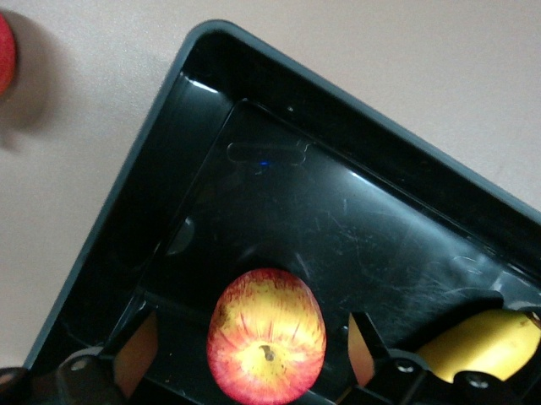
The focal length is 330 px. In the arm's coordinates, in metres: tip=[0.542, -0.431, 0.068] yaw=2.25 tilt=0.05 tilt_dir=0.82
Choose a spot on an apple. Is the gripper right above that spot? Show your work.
Apple: pixel (266, 345)
Where the gripper would land: (252, 329)
Error right in the picture ≈ 0.008 m
Error up in the picture ≈ -0.006 m
Picture right, in the arm's axes = (cos(yaw), sin(yaw)) = (cos(2.25), sin(2.25)) = (-0.628, 0.778)
Picture up, in the arm's axes = (-sin(yaw), cos(yaw)) = (-0.778, -0.628)
Move = error right × picture right + error up × picture up = 0.008 × (-0.628, 0.778) + (-0.006) × (-0.778, -0.628) = (0.000, 0.010) m
Goal = tip + move = (0.542, -0.431) + (0.000, 0.010) = (0.542, -0.421) m
Length of the move = √(0.000² + 0.010²) = 0.010 m
Lined up (within 0.02 m)? 0.010 < 0.02, so yes
